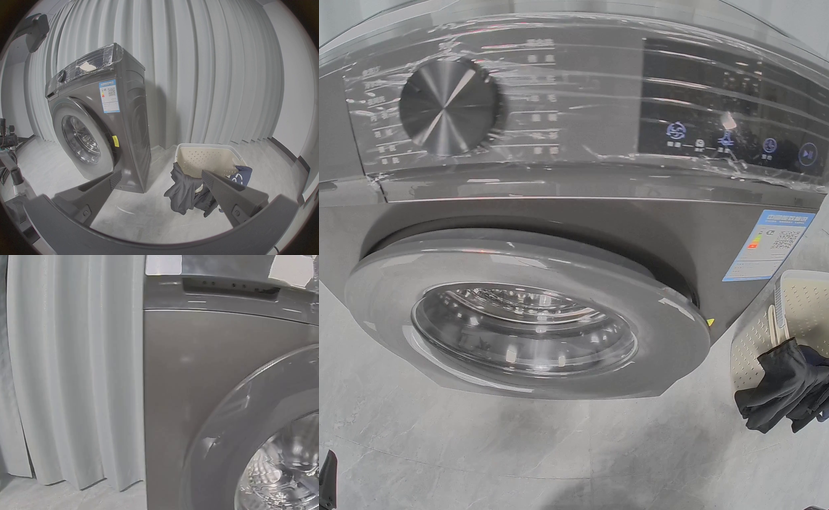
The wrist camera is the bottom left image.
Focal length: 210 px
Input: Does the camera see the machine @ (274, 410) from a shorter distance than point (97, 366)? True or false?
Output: True
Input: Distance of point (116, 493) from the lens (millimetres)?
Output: Approximately 911 mm.
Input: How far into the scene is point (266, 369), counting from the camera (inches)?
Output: I'd estimate 9.2 in.
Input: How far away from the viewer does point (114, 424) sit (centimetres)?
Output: About 86.9 cm from the camera.
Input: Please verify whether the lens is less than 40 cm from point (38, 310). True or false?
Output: False
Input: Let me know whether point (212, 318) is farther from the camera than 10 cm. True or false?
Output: True
